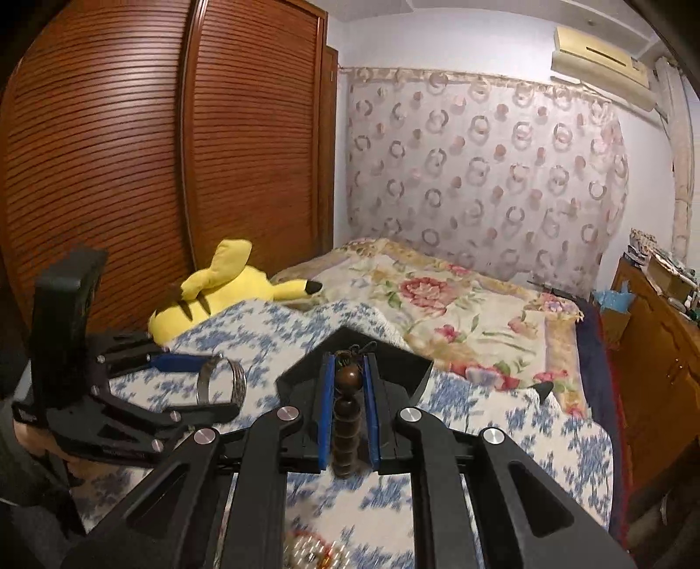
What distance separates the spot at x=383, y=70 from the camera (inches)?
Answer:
63.8 in
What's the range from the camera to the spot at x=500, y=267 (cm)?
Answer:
184.9 cm
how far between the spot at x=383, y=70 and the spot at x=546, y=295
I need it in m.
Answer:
2.045 m
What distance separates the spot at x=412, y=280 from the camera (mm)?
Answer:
1247 mm
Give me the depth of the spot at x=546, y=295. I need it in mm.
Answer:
1103 mm
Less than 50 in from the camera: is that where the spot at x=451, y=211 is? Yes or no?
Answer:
No
